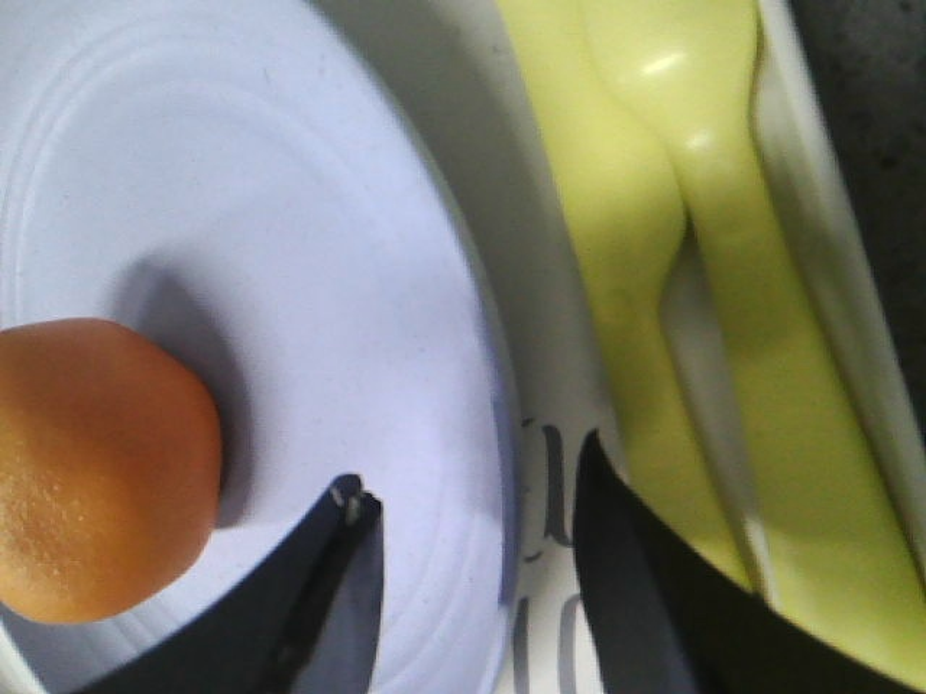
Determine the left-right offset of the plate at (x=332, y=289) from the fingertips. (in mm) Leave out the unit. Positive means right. -34
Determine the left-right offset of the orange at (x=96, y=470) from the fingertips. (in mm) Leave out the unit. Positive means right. -82
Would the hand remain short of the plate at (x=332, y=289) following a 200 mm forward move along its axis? Nope
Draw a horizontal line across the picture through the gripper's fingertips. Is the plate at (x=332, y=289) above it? Yep
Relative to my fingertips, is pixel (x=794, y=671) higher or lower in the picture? Lower
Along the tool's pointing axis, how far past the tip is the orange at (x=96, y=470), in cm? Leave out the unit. 4
